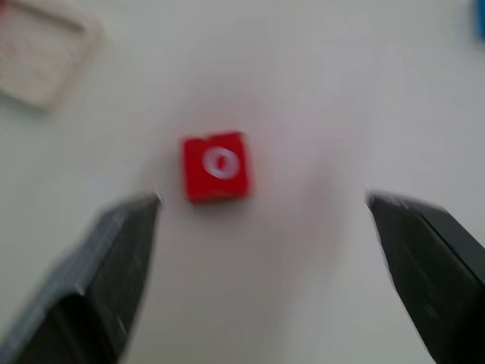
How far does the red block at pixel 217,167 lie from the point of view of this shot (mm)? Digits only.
140
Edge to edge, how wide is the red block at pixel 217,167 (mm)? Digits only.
30
